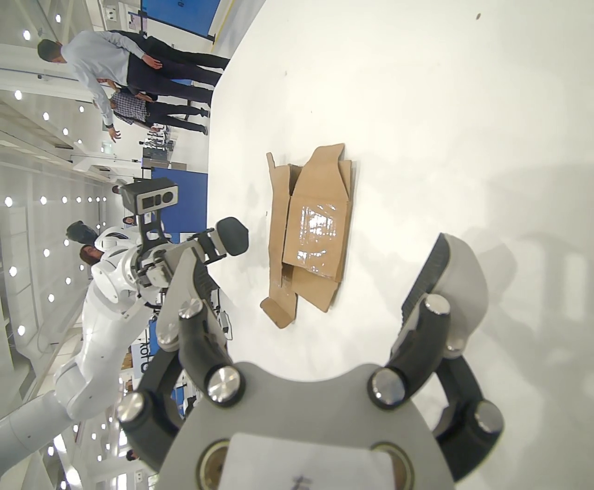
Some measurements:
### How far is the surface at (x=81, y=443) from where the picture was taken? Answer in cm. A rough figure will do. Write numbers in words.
three hundred fourteen centimetres

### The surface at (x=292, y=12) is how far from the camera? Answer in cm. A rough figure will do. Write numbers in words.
thirty centimetres

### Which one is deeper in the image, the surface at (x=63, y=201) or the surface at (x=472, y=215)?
the surface at (x=63, y=201)

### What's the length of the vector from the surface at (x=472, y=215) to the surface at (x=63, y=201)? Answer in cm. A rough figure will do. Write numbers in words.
seven hundred twenty-six centimetres

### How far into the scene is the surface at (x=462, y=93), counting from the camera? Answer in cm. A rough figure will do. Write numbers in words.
thirteen centimetres

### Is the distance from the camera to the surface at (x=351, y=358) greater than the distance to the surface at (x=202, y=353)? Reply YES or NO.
YES

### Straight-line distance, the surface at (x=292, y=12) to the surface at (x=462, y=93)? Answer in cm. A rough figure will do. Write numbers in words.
thirty-one centimetres

